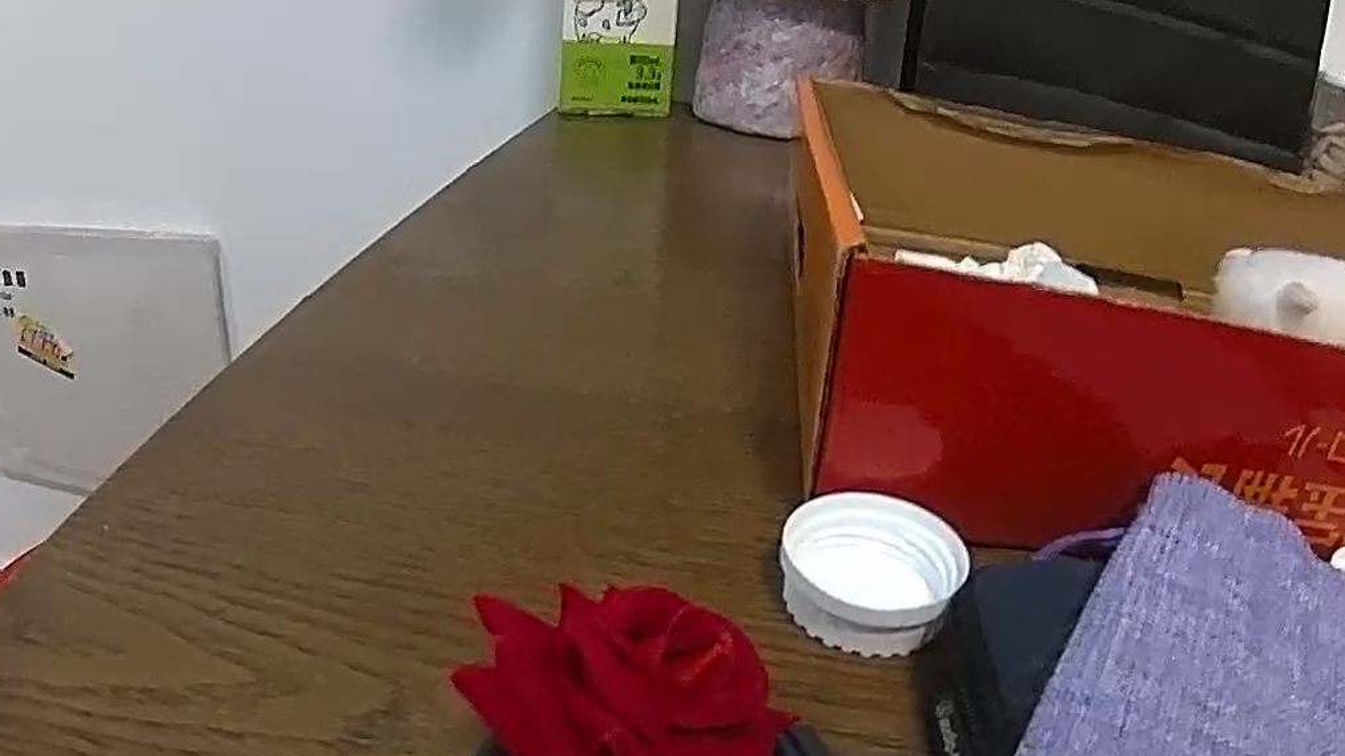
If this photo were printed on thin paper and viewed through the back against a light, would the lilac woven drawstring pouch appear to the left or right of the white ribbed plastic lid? left
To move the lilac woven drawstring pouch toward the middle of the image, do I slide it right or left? left
